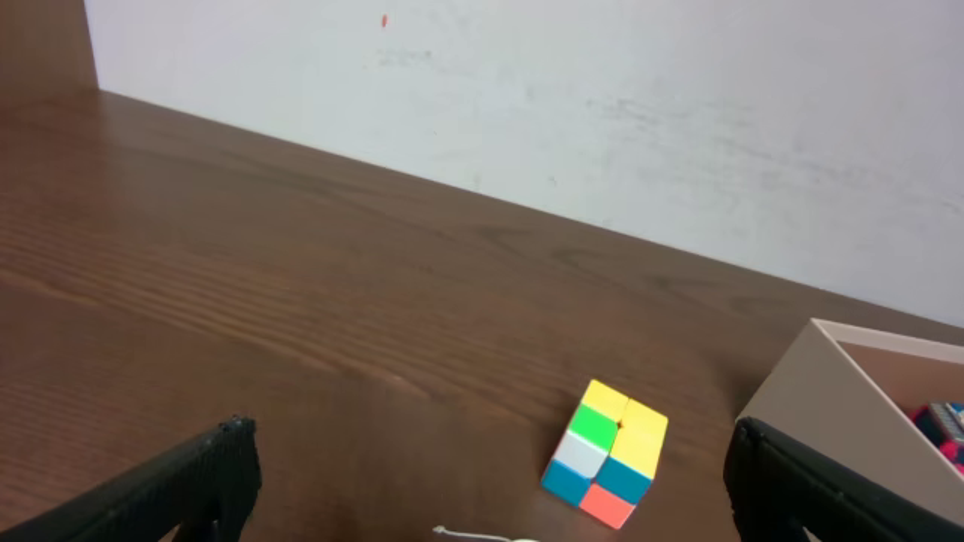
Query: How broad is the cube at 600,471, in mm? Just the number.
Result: 49
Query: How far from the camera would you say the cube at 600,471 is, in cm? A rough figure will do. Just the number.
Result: 26
